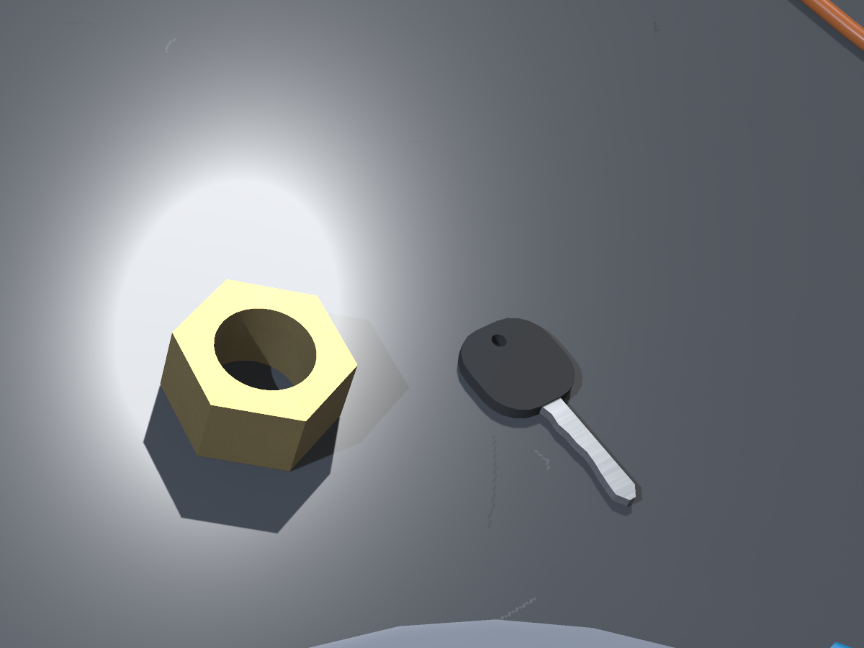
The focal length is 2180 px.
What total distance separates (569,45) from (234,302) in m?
0.166

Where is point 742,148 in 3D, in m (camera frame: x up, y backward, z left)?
(0.051, -0.627, -0.090)

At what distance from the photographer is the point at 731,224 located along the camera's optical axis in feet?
1.988

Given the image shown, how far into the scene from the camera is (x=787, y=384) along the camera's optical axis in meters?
0.573

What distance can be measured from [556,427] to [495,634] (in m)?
0.075

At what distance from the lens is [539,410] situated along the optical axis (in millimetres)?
545

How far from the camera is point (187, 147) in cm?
57.5

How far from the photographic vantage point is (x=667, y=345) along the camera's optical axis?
1.874ft

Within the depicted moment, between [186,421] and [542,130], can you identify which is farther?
[542,130]

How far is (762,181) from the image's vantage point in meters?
0.620

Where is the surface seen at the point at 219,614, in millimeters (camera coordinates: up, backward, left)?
(-65, -488, 48)

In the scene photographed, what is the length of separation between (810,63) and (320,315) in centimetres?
21.0

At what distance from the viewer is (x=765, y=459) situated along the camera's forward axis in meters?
0.555

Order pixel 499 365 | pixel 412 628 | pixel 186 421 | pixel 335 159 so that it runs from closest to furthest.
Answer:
pixel 412 628, pixel 186 421, pixel 499 365, pixel 335 159

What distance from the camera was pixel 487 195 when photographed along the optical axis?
0.591 meters

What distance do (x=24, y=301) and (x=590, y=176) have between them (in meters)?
0.165

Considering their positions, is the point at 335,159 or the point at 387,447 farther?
the point at 335,159
